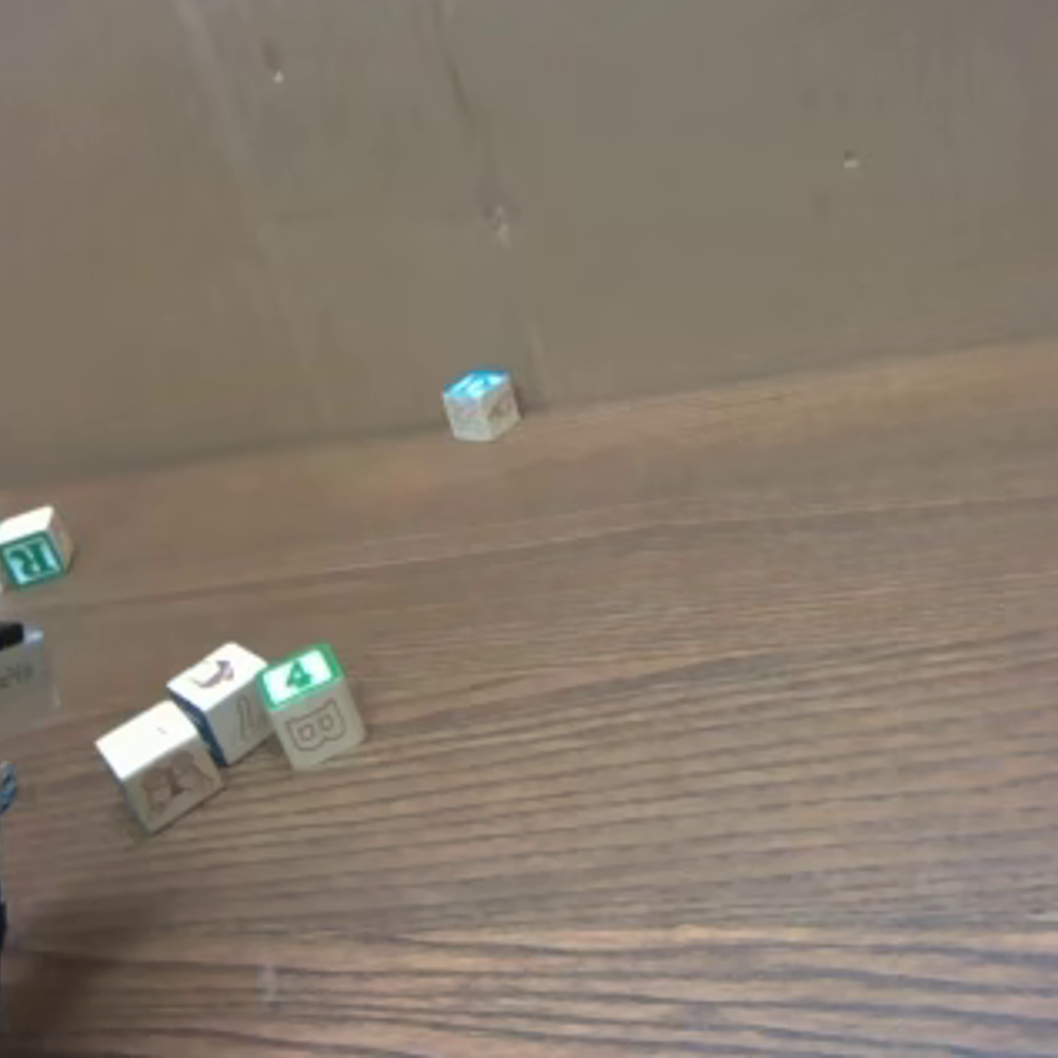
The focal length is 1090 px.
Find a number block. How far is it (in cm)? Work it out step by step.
Position in the image: (305, 692)
Endpoints: (291, 660), (332, 755)
Span in the image = √((332 - 291)² + (755 - 660)²) = 103 px
Actual span ≈ 3.9 cm
Distance from the camera = focal length · actual span / span in the image = 1090 · 3.9 / 103 = 41.3 cm
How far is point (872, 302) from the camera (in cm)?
59.1
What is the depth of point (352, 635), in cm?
47.7
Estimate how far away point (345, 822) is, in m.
0.373
